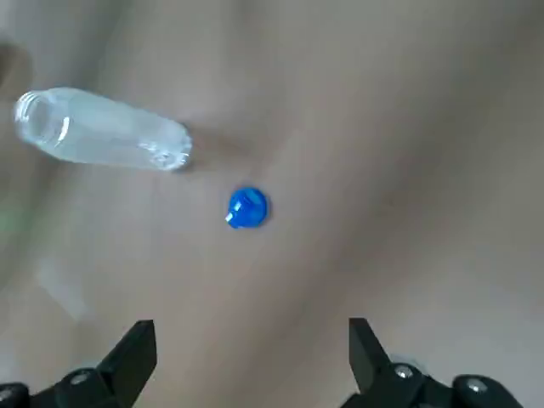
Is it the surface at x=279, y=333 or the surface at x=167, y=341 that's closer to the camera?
surface at x=279, y=333

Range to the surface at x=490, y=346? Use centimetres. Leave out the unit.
41.1

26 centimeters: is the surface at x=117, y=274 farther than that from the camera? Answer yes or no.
Yes.

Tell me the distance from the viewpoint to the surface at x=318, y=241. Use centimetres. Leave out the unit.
49.1

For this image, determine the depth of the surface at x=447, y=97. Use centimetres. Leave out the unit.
42.4

